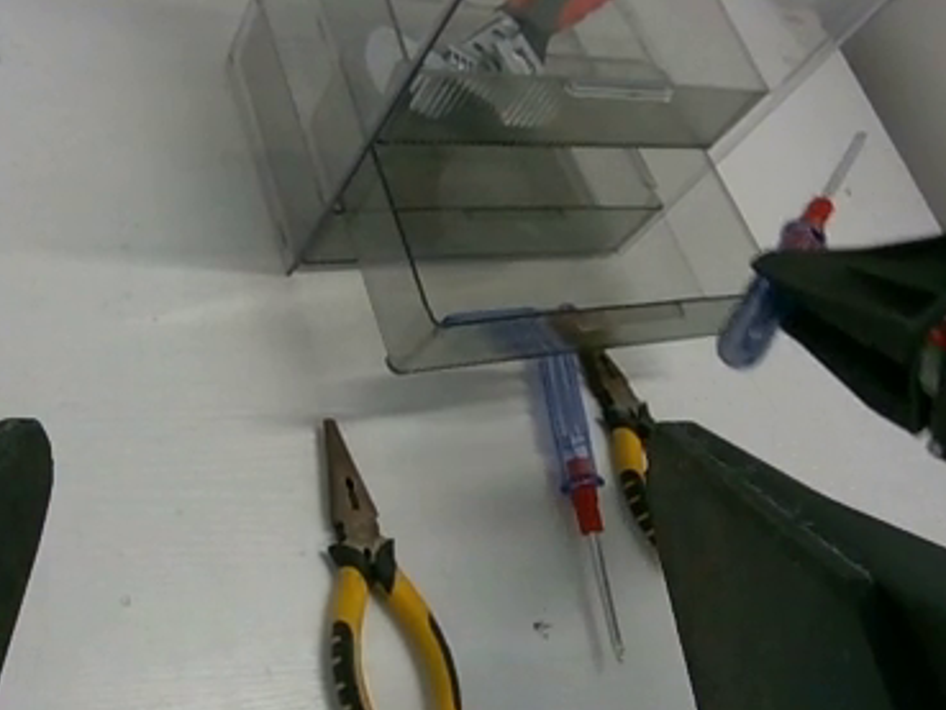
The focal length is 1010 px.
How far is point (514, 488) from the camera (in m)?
0.535
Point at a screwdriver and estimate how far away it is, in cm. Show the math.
Pixel: (560, 367)
Endpoints: (556, 355), (610, 645)
Size in pixels = √((610 - 556)² + (645 - 355)²) = 295 px
True size ≈ 16.5 cm
Distance from the camera = focal length · true size / size in pixels = 1010 · 16.5 / 295 = 56.5 cm
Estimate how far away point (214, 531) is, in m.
0.454
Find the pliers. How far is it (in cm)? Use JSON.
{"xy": [365, 557], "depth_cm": 46.5}
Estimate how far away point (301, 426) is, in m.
0.502
